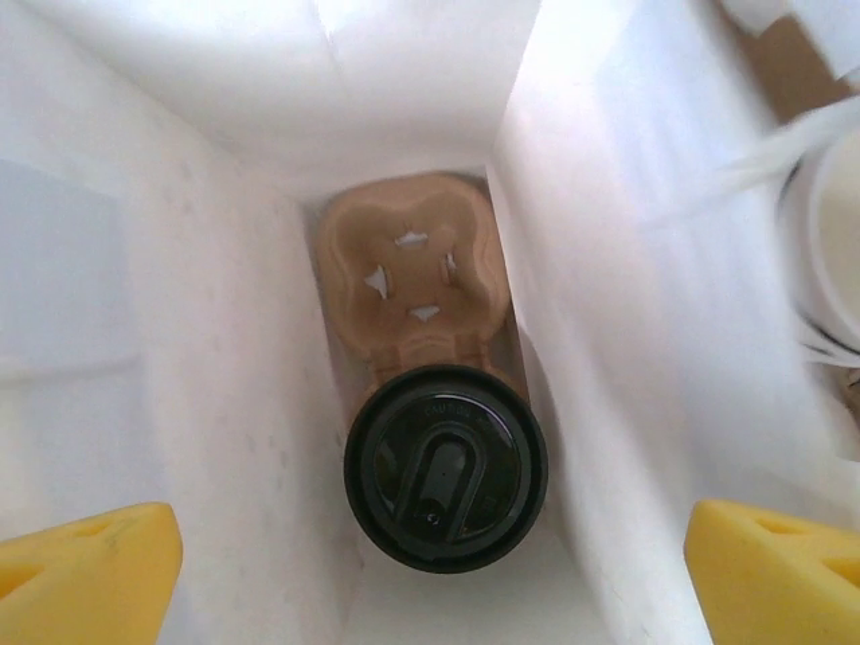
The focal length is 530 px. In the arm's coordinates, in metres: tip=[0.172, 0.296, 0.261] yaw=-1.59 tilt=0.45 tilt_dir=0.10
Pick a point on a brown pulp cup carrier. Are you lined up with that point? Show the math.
Brown pulp cup carrier: at (413, 278)
Spot straight below the gripper: (448, 412)
Gap right in the picture ≈ -0.022 m
Gap up in the picture ≈ 0.065 m
Picture right, in the arm's axes = (cos(yaw), sin(yaw)) = (cos(-1.59), sin(-1.59)) = (-0.019, -1.000)
Picture up, in the arm's axes = (-sin(yaw), cos(yaw)) = (1.000, -0.019)
Move = gap right * picture right + gap up * picture up = -0.022 * (-0.019, -1.000) + 0.065 * (1.000, -0.019) = (0.065, 0.021) m
Target = tip + move = (0.172, 0.296) + (0.065, 0.021) = (0.237, 0.317) m
Length of the move = sqrt(0.065^2 + 0.021^2) = 0.068 m
Lined up (within 0.02 m)? 0.068 >= 0.02, so no
